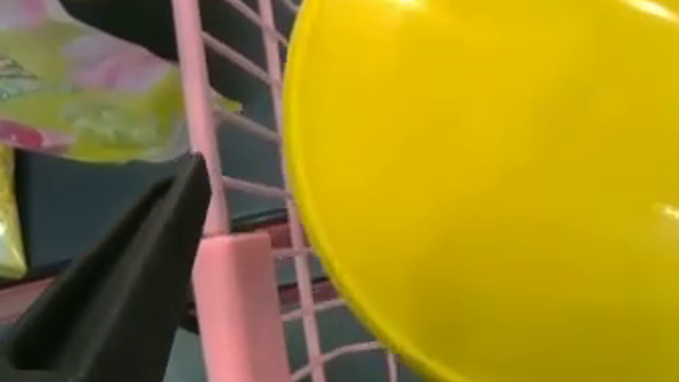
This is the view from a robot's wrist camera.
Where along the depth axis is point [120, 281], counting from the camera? 0.096 m
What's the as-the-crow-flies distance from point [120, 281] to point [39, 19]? 0.196 m
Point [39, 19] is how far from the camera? 0.257 m
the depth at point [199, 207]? 0.122 m
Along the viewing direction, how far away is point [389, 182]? 0.072 m
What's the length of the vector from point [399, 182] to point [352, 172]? 0.005 m
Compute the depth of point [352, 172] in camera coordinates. 0.071 m
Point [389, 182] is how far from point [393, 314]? 0.014 m
